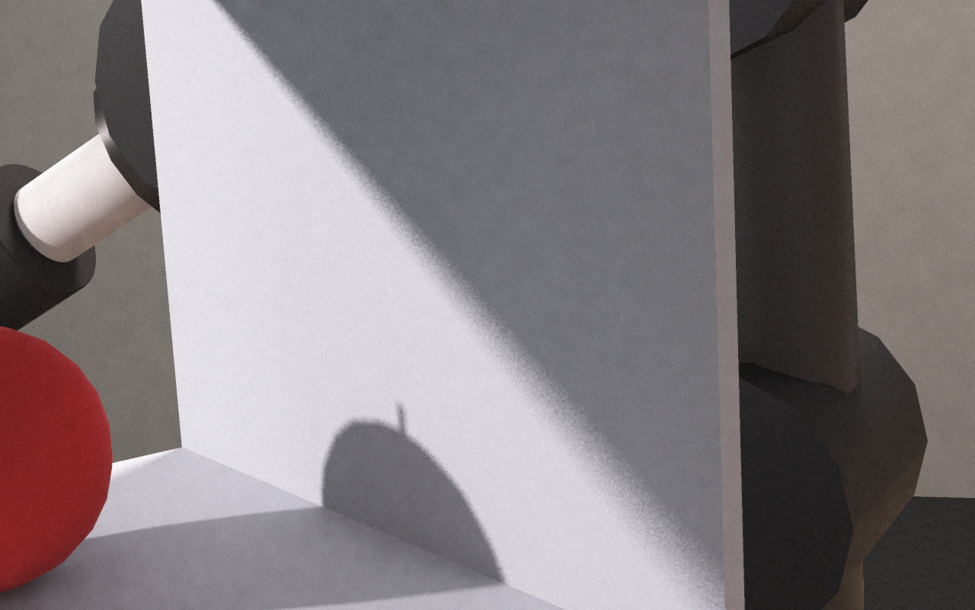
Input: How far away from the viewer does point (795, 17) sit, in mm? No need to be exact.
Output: 590 mm.
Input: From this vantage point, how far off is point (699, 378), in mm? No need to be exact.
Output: 386 mm.
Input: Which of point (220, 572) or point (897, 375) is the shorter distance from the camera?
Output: Point (220, 572).
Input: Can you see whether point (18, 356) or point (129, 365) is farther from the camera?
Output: Point (129, 365).
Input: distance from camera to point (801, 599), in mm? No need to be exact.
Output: 609 mm.
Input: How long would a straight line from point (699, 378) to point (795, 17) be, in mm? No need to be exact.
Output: 241 mm.
